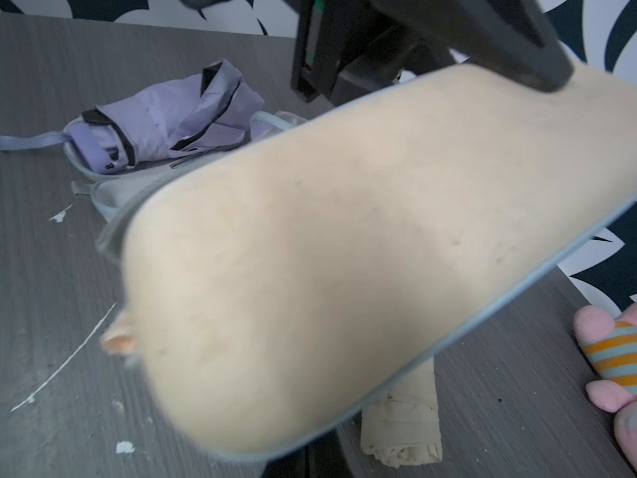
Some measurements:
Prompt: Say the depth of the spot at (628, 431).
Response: 279 mm

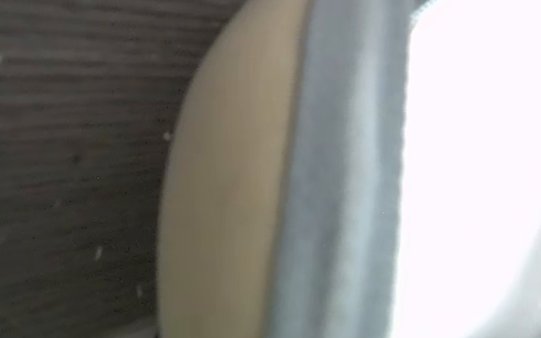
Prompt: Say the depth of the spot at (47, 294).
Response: 85 mm

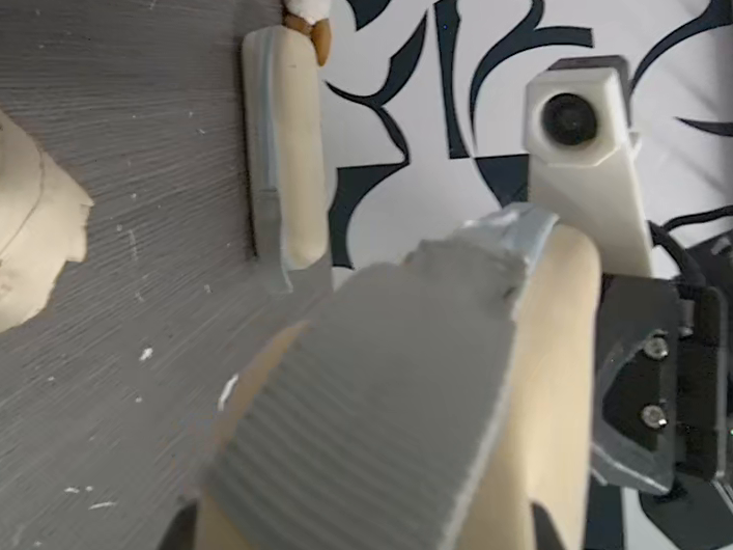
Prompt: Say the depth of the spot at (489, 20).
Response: 739 mm

